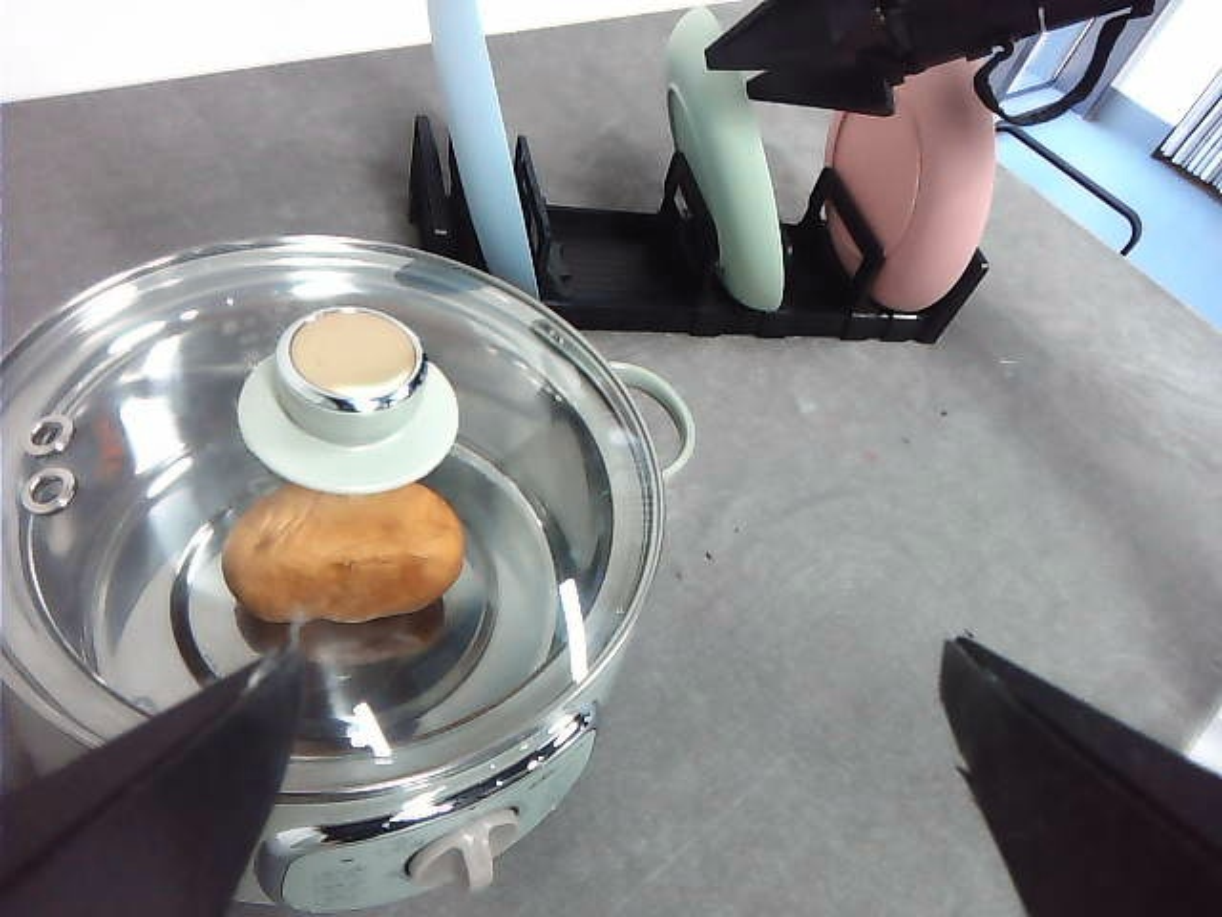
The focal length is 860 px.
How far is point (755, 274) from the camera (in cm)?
59.1
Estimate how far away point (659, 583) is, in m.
0.49
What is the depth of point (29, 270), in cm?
51.0
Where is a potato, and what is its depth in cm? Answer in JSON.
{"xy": [308, 554], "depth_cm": 34.0}
